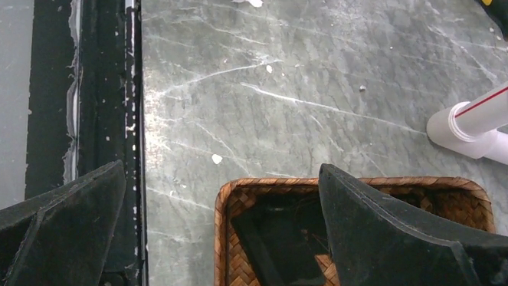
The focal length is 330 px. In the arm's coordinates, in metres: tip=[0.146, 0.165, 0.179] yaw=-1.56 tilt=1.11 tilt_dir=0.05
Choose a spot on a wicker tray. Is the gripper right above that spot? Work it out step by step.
Wicker tray: pixel (452, 197)
Where the gripper would land: (236, 187)
Gap right in the picture ≈ 0.168 m
Gap up in the picture ≈ -0.008 m
Picture right, in the arm's axes = (cos(yaw), sin(yaw)) = (cos(-1.56), sin(-1.56)) = (0.011, -1.000)
Picture up, in the arm's axes = (-sin(yaw), cos(yaw)) = (1.000, 0.011)
Move = gap right · picture right + gap up · picture up = 0.168 · (0.011, -1.000) + (-0.008) · (1.000, 0.011) = (-0.006, -0.168) m
Goal = tip + move = (0.146, 0.165) + (-0.006, -0.168) = (0.140, -0.003) m
Distance to move = √((-0.006)² + (-0.168)²) = 0.168 m
Lined up (within 0.02 m)? 0.168 ≥ 0.02, so no
